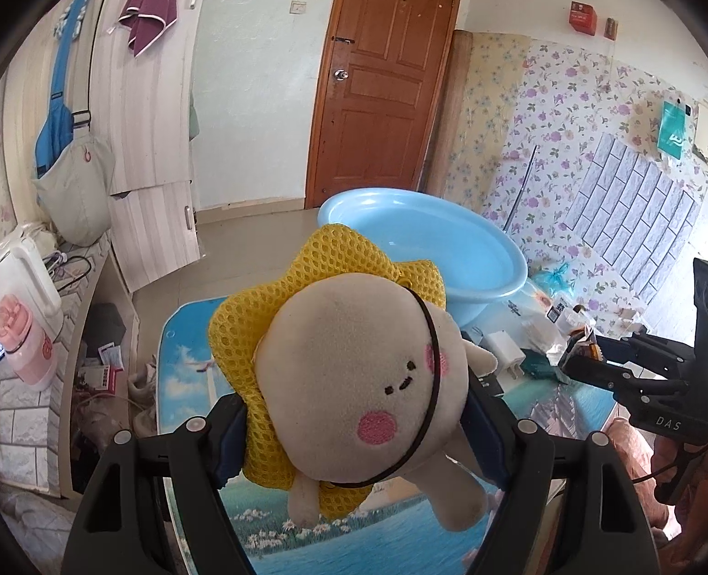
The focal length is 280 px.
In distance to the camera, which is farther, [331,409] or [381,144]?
[381,144]

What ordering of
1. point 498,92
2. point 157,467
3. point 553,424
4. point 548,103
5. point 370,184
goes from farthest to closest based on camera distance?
point 370,184 > point 498,92 > point 548,103 > point 553,424 > point 157,467

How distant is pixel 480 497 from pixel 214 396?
220 millimetres

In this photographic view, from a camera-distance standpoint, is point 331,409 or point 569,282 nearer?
point 331,409

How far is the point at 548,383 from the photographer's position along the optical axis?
261mm

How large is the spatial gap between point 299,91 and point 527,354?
1579mm

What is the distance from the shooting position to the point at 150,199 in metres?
0.71

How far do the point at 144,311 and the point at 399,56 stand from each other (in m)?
1.93

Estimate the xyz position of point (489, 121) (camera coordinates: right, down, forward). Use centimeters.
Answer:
(84.5, -105.6, 139.0)

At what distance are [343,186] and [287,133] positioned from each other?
53.3cm

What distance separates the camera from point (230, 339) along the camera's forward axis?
3.29 inches

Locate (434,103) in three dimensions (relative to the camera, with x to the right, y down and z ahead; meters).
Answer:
(0.552, -1.292, 1.596)

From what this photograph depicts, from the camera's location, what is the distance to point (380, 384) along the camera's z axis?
0.07 metres

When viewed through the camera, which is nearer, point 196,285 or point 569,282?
point 196,285

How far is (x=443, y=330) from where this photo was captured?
0.288ft

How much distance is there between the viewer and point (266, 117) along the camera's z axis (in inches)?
49.58

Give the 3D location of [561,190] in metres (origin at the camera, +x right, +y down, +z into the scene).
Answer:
(1.092, -0.519, 1.118)

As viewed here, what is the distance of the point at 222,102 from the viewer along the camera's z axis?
1.09 metres

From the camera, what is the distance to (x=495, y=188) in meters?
1.51

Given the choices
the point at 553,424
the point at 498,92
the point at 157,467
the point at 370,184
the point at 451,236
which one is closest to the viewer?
the point at 157,467

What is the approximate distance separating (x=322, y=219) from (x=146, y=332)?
3.166 feet

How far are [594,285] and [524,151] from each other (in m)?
0.84

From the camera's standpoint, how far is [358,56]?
1.20 meters
